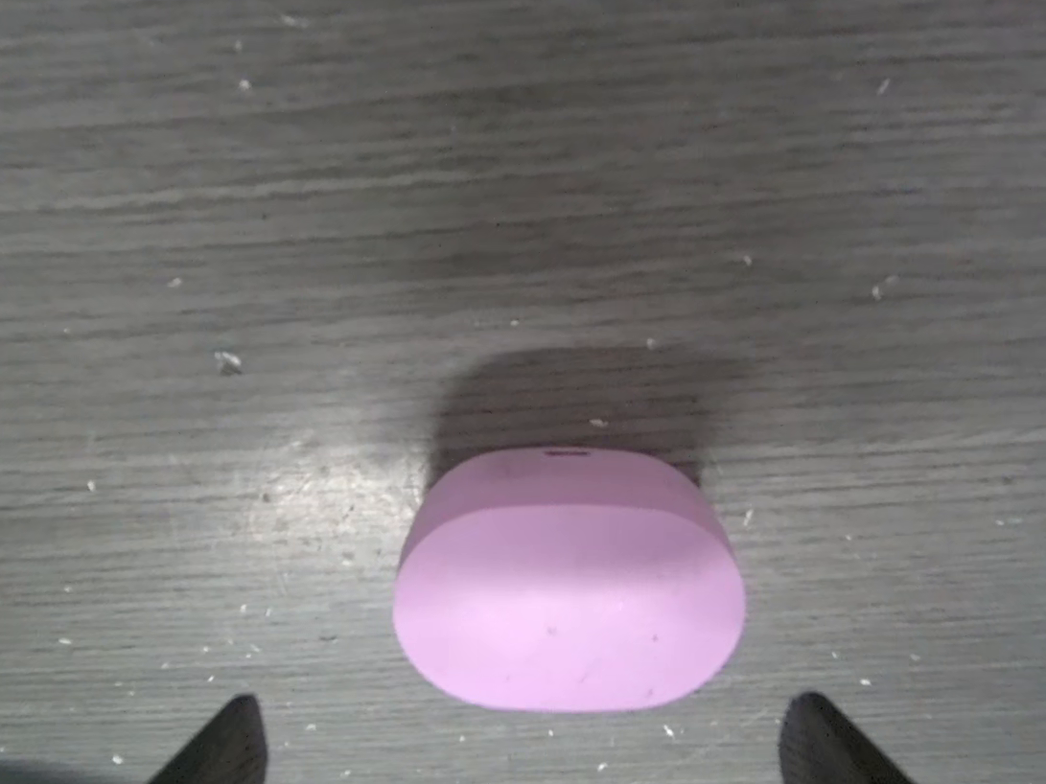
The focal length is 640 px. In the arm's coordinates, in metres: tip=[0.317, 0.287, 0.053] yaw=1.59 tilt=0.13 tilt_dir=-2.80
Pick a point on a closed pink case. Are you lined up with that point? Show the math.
Closed pink case: pixel (569, 586)
Spot straight below the gripper: (545, 658)
Gap right in the picture: about 0.004 m
Gap up in the picture: about 0.012 m
Picture right, in the arm's axes = (cos(yaw), sin(yaw)) = (cos(1.59), sin(1.59)) = (-0.019, 1.000)
Picture up, in the arm's axes = (-sin(yaw), cos(yaw)) = (-1.000, -0.019)
Move = gap right * picture right + gap up * picture up = 0.004 * (-0.019, 1.000) + 0.012 * (-1.000, -0.019) = (-0.012, 0.004) m
Target = tip + move = (0.317, 0.287) + (-0.012, 0.004) = (0.305, 0.291) m
Distance to move = sqrt((-0.012)^2 + 0.004^2) = 0.013 m
Lined up (within 0.02 m)? 0.013 < 0.02, so yes
